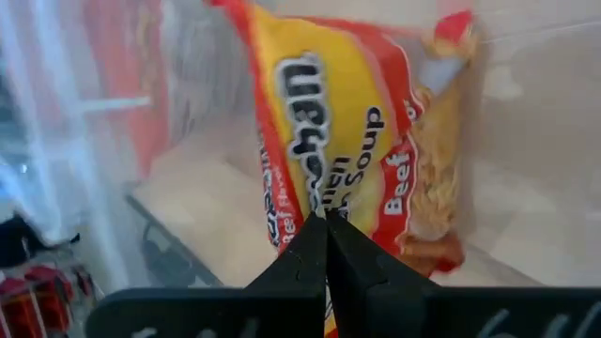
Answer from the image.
- From this vantage point, how far off is the beef packet @ (362,141) (cm)? Number only.
= 11
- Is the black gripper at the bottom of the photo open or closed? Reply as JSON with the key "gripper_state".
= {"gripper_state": "closed"}
- Tell me the distance between the spot at pixel (559,130) and the beef packet @ (362,141). Measure in cm. Number only.
= 9
- How distant is the spot at pixel (151,183) from the spot at pixel (454,237) (cm)? Number only.
= 36
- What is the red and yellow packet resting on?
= The packet is resting on a pale, flat surface.
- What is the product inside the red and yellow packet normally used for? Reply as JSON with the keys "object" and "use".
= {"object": "red and yellow packet", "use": "making soup to eat"}
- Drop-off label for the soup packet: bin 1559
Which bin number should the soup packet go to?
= Bin 1559
- What depth would a depth sensor at the camera report for the spot at pixel (196,240) (cm)? Number only.
= 36
